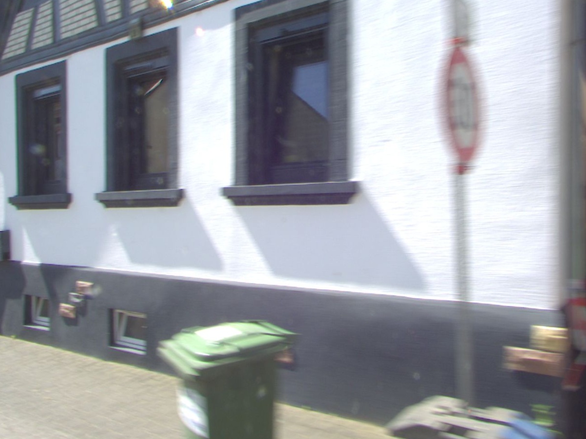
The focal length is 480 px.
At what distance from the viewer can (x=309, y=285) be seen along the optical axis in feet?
12.0

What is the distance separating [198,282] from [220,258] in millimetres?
298

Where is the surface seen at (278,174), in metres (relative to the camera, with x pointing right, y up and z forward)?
(-0.11, 0.36, 3.97)

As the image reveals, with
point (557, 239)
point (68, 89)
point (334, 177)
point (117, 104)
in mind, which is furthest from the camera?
point (68, 89)

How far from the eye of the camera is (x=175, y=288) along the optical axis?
447 cm

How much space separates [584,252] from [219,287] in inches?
110

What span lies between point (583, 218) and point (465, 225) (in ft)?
3.40

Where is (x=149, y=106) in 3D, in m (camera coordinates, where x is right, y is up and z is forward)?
(-1.53, 1.17, 5.28)

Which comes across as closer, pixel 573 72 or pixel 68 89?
pixel 573 72

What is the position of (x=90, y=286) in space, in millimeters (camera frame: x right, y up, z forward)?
(-2126, -685, 5258)

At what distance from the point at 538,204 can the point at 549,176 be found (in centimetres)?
16

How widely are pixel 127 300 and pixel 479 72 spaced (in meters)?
3.77

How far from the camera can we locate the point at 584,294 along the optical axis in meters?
2.93

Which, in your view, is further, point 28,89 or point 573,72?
point 28,89

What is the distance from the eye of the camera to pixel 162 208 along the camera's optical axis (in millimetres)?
4687

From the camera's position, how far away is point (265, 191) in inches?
149

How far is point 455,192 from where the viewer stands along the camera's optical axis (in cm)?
296

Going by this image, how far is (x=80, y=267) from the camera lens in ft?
17.9

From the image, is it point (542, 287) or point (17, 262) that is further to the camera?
point (17, 262)

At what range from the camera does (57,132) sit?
643cm

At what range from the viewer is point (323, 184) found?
11.8 feet

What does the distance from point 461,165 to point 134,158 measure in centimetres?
371

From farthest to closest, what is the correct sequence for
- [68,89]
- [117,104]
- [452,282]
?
[68,89] → [117,104] → [452,282]
